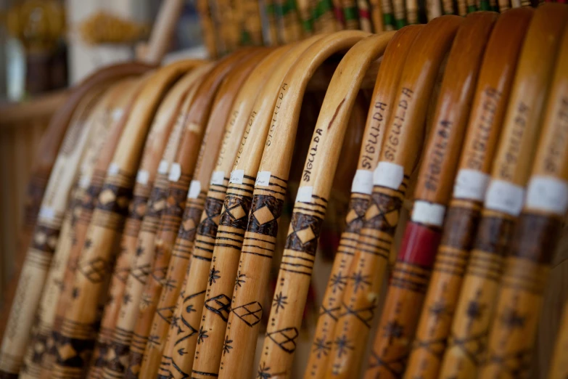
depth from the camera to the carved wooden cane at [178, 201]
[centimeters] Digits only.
77.6
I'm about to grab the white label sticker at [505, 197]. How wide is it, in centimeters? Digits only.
2.0
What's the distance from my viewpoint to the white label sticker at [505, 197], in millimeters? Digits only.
574
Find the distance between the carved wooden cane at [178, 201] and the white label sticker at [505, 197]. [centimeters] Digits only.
31.7
